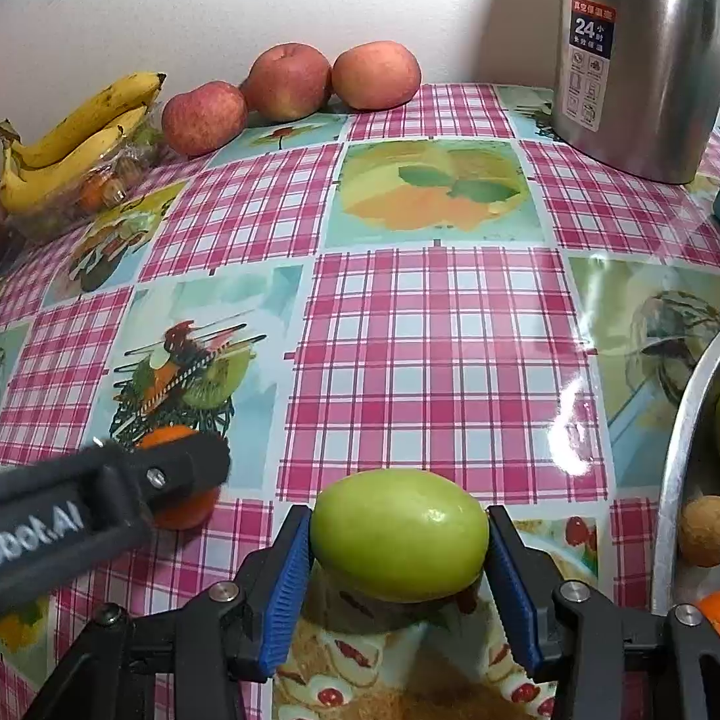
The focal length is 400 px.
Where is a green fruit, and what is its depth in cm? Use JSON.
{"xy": [400, 536], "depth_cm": 9.8}
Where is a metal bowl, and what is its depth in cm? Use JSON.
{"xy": [692, 419], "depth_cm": 10.5}
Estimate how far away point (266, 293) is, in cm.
18.8
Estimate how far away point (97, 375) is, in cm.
18.4
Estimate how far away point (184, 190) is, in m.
0.249
